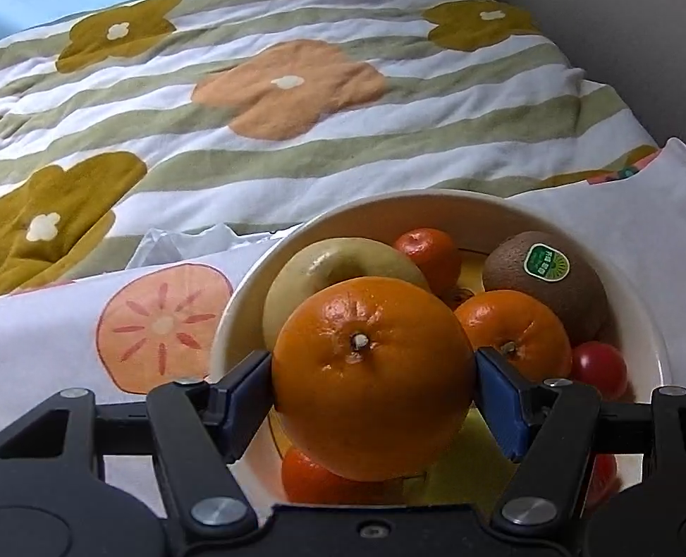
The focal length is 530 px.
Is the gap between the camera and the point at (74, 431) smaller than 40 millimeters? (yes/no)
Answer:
no
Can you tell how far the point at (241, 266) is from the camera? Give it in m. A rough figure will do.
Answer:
Roughly 0.30 meters from the viewpoint.
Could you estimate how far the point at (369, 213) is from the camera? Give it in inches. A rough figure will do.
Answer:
Roughly 11 inches.
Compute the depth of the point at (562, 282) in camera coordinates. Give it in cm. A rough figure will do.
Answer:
Estimated at 23 centimeters.
